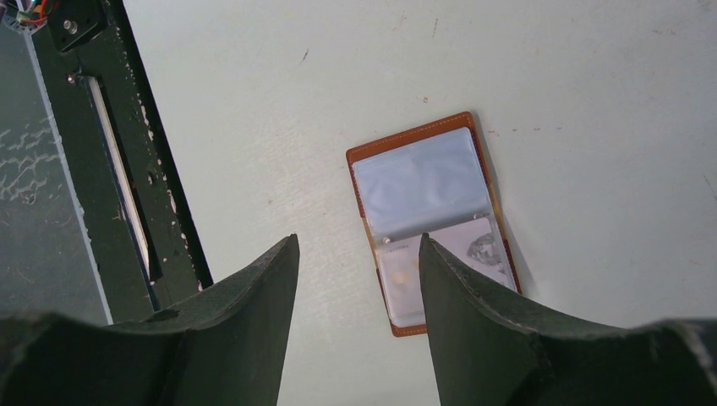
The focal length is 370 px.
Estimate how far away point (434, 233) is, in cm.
27.7
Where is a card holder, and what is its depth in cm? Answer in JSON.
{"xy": [419, 172], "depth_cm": 28.0}
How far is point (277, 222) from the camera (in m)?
0.329
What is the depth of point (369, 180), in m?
0.293
